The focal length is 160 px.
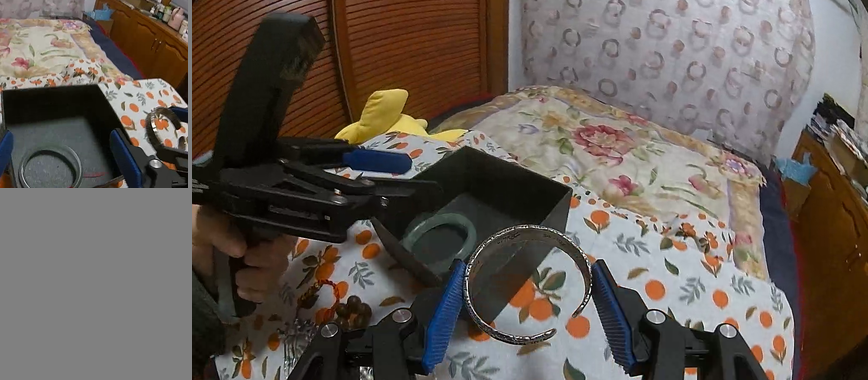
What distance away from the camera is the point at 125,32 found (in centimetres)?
168.9

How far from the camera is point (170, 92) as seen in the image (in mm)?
405

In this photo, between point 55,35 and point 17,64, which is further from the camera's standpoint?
point 55,35

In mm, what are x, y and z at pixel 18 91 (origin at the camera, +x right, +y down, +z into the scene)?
(-85, -2, 170)

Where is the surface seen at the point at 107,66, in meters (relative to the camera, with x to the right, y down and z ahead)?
(0.079, -0.156, 0.917)

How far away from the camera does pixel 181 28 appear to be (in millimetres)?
1393

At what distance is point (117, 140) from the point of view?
4.20 inches

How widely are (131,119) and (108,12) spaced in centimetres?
175.8

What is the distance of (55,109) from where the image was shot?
0.703 feet

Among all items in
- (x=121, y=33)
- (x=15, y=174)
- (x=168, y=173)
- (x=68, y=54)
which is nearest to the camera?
(x=168, y=173)

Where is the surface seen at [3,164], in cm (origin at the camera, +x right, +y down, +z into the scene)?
(-5.4, 4.5, 8.4)

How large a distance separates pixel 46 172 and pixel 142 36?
1.600 meters

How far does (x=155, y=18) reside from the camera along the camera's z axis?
5.029ft

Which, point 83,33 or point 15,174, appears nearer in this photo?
point 15,174

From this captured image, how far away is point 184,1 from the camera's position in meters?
1.438

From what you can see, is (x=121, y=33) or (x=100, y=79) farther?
(x=121, y=33)

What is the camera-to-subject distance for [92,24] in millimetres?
1352

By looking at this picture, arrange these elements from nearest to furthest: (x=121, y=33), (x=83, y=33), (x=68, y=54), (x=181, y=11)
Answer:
(x=68, y=54)
(x=83, y=33)
(x=181, y=11)
(x=121, y=33)

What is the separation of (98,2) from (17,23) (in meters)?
1.355

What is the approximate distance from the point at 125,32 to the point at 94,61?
117.0cm

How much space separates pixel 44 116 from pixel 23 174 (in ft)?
0.281

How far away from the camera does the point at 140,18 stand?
1491 mm

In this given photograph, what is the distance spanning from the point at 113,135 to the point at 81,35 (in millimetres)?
1123
